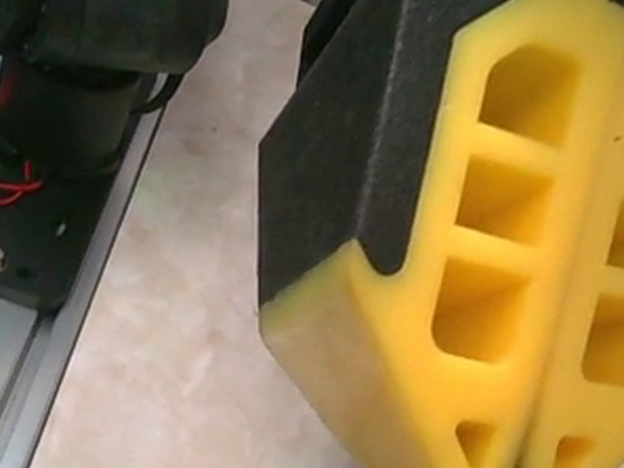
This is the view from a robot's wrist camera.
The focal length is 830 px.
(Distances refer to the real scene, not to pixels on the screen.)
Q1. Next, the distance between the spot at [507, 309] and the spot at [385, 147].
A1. About 2.3 cm.

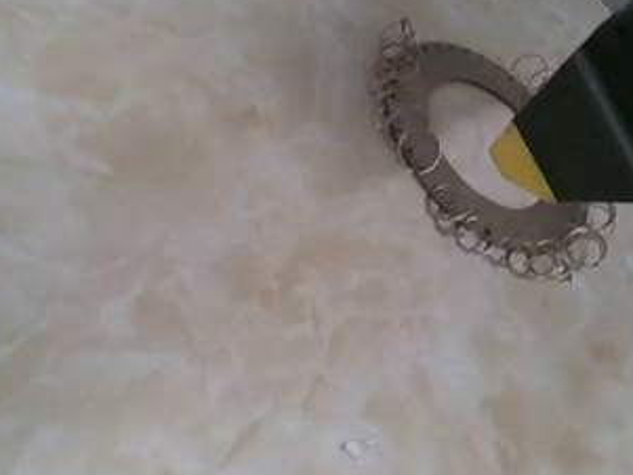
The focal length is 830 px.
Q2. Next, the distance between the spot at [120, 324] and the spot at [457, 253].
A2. About 18.1 cm.

